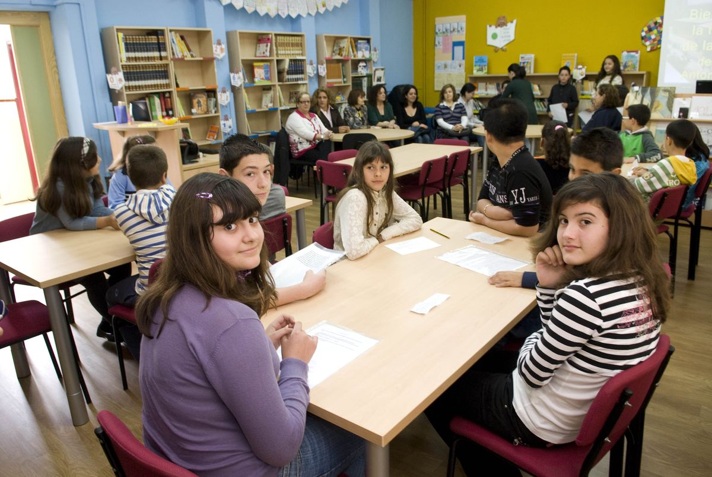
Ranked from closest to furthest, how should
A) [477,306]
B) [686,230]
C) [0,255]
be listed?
[477,306] < [0,255] < [686,230]

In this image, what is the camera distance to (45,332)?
245 centimetres

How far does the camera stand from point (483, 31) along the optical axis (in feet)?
29.5

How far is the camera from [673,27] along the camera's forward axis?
5.63m

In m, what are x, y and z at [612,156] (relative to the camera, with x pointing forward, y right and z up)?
(2.68, 1.27, 0.41)

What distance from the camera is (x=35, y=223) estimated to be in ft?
9.77

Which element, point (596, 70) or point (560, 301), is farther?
point (596, 70)

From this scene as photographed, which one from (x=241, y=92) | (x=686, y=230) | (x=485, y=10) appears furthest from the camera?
(x=485, y=10)

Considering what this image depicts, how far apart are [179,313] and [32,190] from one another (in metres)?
6.53

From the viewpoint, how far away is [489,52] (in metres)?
8.99

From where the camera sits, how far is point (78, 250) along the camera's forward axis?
102 inches

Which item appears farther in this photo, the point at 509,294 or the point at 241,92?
the point at 241,92

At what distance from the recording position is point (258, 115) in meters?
7.45

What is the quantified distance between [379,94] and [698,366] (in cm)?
590

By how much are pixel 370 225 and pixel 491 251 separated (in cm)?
59

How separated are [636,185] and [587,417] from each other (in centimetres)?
264

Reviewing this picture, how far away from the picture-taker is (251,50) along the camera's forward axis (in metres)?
7.13

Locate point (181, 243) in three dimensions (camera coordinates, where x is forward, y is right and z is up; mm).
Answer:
(1157, -374, -11)

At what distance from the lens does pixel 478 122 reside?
26.7 ft

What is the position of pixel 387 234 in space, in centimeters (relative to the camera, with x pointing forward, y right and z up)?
(253, 15, 2)

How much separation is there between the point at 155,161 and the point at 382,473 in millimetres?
1909

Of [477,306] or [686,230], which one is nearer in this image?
[477,306]

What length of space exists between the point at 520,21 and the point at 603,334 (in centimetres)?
839
